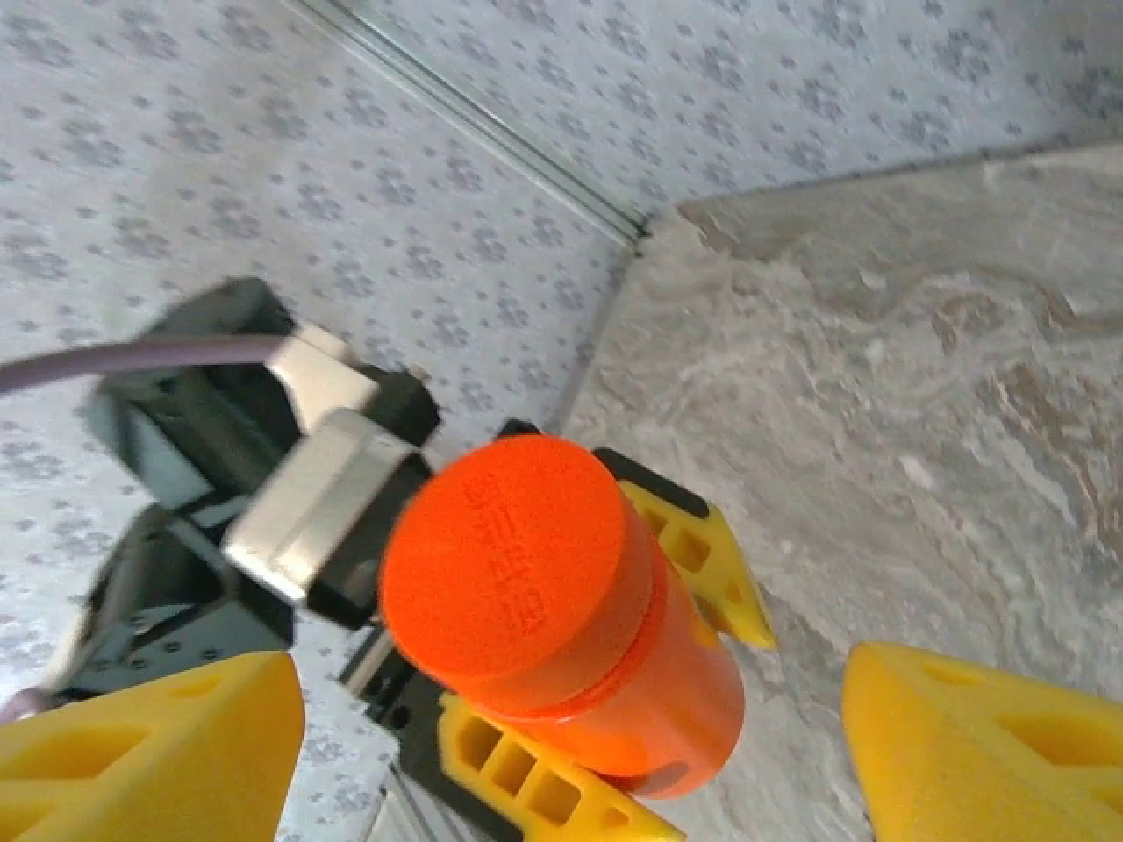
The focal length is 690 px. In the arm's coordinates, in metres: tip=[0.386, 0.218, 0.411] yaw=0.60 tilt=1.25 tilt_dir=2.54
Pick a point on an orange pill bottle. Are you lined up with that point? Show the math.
Orange pill bottle: pixel (532, 592)
Where the gripper would land, going straight down: right of the picture
Error right in the picture ≈ -0.014 m
Error up in the picture ≈ 0.019 m
Picture right, in the arm's axes = (cos(yaw), sin(yaw)) = (cos(0.60), sin(0.60)) = (0.825, 0.565)
Picture up, in the arm's axes = (-sin(yaw), cos(yaw)) = (-0.565, 0.825)
Move = error right × picture right + error up × picture up = -0.014 × (0.825, 0.565) + 0.019 × (-0.565, 0.825) = (-0.022, 0.008) m
New position = tip + move = (0.386, 0.218) + (-0.022, 0.008) = (0.364, 0.226) m
Distance to move = √((-0.022)² + 0.008²) = 0.023 m
Lined up (within 0.02 m)? 0.023 ≥ 0.02, so no
